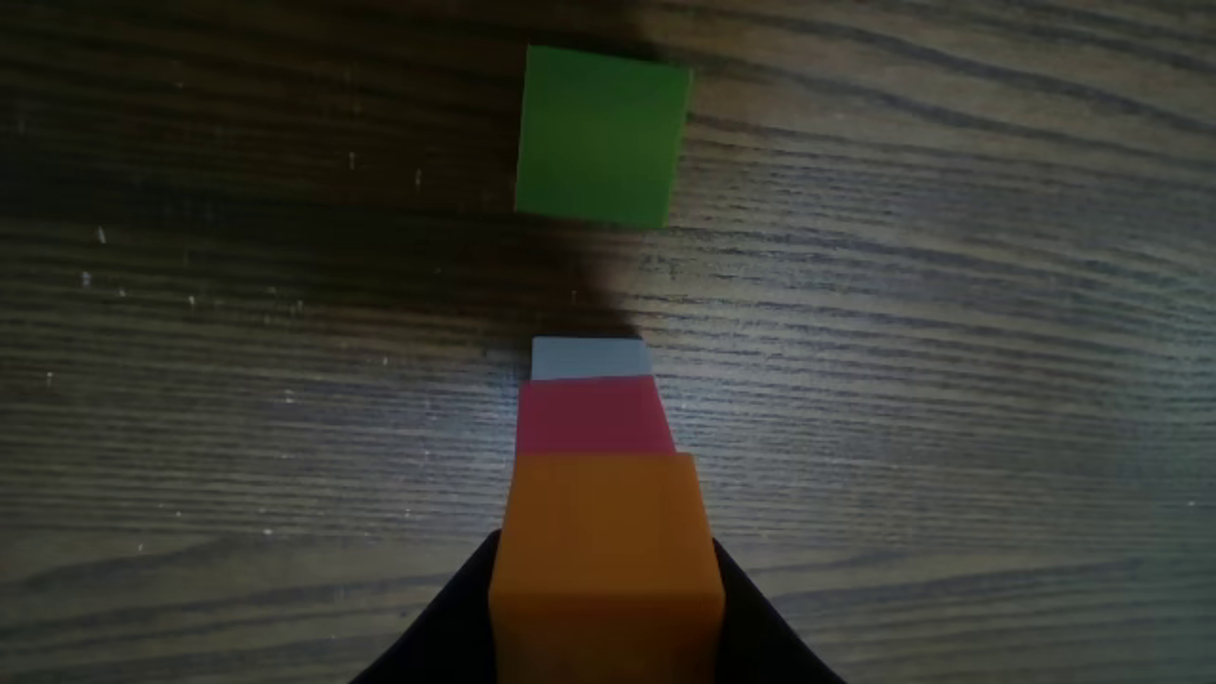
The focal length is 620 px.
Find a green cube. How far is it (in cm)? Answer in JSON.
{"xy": [603, 135], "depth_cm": 9.8}
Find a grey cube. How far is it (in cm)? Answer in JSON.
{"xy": [591, 356], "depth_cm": 13.5}
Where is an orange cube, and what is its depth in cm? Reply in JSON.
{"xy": [608, 551], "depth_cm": 7.6}
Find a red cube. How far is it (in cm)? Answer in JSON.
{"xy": [593, 413], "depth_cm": 10.7}
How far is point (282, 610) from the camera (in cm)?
17.2
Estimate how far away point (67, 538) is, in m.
0.155
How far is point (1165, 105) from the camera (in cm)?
13.0
